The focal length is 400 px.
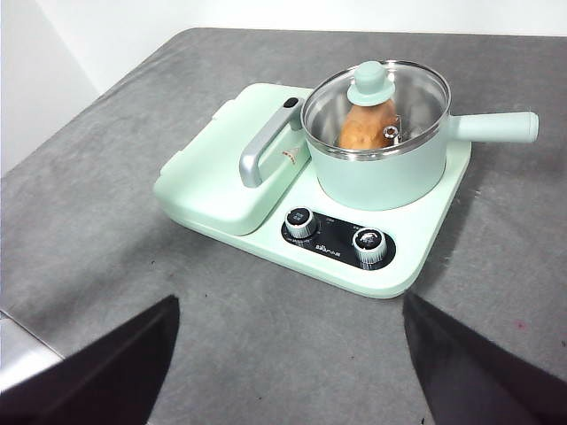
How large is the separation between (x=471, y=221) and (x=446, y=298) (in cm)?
10.7

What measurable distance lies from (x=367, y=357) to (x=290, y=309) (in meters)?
0.101

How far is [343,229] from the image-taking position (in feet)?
1.450

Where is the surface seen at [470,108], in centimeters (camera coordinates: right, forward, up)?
(26.9, 59.9, 15.4)

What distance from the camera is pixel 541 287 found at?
0.404 metres

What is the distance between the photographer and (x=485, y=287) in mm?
418

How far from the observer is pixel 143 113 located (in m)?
0.835

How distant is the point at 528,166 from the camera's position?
50.5 centimetres

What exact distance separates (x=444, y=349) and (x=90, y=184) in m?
0.739

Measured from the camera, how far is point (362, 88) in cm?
40.5

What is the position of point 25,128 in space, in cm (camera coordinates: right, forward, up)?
(-97.1, 146.7, 30.3)

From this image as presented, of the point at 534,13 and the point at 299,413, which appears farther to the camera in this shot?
the point at 534,13

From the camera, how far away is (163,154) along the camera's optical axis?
2.371ft

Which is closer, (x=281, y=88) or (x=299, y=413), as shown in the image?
(x=299, y=413)

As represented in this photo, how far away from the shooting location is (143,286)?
0.534 meters

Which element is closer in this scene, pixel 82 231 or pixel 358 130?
pixel 358 130

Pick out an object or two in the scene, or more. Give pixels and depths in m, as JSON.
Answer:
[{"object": "orange-brown potato", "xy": [365, 127], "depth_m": 0.424}]

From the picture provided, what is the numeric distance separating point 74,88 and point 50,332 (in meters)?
1.320
